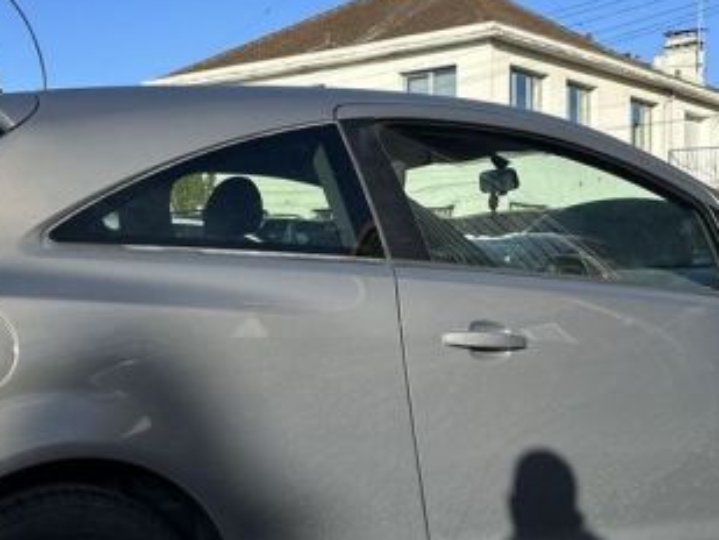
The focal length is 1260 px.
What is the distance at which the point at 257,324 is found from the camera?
119 inches

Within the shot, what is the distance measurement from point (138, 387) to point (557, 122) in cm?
170

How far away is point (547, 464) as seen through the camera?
3.42 m

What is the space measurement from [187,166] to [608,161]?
1.39m

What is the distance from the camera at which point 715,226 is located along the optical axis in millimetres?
3979

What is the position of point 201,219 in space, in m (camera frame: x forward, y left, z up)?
(3.16, 0.40, 0.13)

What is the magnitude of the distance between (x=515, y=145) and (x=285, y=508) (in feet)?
4.39

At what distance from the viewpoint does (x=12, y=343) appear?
276 centimetres

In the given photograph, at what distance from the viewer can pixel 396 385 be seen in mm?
3191

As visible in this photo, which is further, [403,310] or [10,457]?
[403,310]

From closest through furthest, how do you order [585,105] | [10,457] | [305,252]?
[10,457] → [305,252] → [585,105]

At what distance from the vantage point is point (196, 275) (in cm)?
302

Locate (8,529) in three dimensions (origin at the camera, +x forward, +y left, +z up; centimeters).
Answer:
(273, 77, -57)

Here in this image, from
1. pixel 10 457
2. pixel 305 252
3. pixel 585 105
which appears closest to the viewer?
pixel 10 457

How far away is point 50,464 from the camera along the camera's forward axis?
9.16ft

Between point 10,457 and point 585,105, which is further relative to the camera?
point 585,105

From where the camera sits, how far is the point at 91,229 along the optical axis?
2.99 metres

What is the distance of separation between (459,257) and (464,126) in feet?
1.39

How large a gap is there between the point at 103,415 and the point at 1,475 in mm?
260

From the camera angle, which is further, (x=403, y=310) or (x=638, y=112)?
(x=638, y=112)

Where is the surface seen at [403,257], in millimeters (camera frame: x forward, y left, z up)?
(3319, -113, 33)

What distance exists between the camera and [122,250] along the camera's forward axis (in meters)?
2.99

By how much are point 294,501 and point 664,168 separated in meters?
1.71
